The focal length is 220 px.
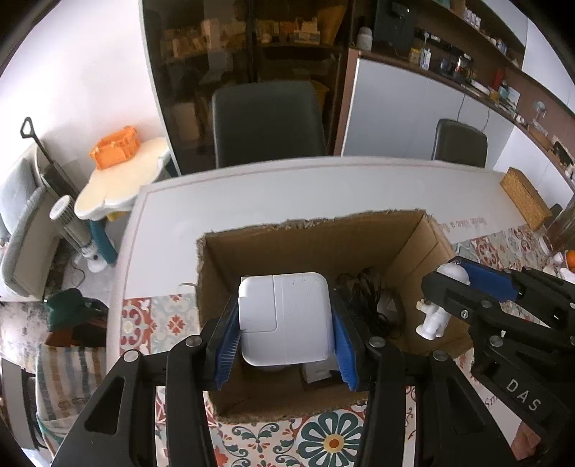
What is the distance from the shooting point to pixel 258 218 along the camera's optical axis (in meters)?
0.392

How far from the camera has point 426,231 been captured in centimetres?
20.6

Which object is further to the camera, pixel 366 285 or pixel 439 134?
pixel 439 134

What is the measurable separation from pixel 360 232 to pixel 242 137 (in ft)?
2.043

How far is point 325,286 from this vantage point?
0.102m

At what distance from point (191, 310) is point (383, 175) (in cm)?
49.6

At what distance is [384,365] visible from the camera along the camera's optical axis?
0.205 feet

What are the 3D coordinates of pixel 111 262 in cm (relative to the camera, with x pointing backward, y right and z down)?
(-109.7, -111.5, 11.7)

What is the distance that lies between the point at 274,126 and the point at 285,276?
71.9 cm

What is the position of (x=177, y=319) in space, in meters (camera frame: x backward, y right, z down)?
(-0.281, -0.157, 0.109)

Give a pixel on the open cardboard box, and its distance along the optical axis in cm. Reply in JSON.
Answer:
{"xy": [309, 244], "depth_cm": 21.0}

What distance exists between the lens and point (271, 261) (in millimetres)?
222

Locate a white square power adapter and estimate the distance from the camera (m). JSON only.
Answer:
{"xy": [285, 318], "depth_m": 0.094}

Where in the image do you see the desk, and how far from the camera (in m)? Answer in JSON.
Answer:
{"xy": [288, 194], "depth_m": 0.429}

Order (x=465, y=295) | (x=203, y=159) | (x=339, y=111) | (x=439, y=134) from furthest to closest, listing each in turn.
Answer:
1. (x=203, y=159)
2. (x=339, y=111)
3. (x=439, y=134)
4. (x=465, y=295)

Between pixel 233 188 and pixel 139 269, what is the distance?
0.247m

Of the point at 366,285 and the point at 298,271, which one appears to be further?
the point at 298,271

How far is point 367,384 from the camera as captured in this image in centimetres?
6.3

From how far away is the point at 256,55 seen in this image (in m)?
0.707

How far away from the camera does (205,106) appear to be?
34.35 inches
